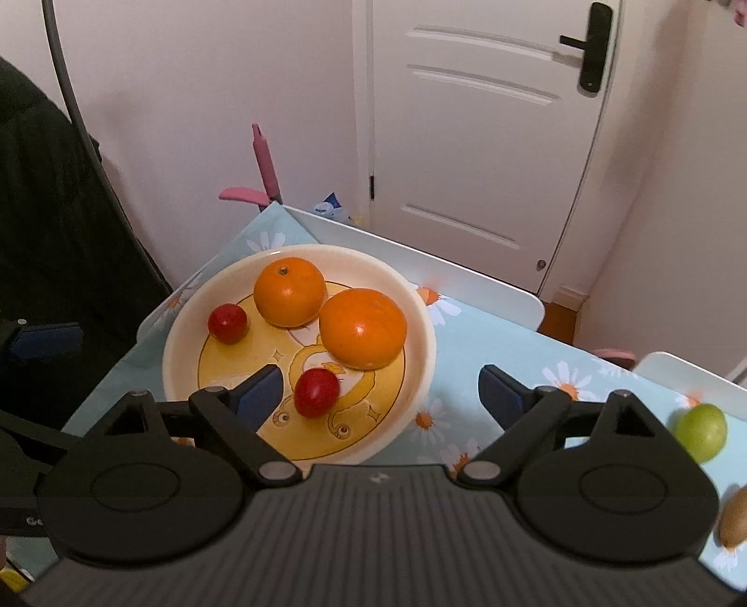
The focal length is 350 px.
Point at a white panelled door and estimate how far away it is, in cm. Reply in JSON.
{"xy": [467, 140], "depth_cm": 105.9}
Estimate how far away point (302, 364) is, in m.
0.256
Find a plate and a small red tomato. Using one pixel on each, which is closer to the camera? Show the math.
Plate: pixel (423, 327), depth: about 24.5 cm
Small red tomato: pixel (316, 392), depth: about 21.2 cm
Comparison: 21.2 < 24.5
Closer: small red tomato
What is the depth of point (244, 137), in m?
0.800
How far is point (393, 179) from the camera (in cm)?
131.6
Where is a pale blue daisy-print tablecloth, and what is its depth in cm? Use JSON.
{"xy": [467, 327], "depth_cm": 28.4}
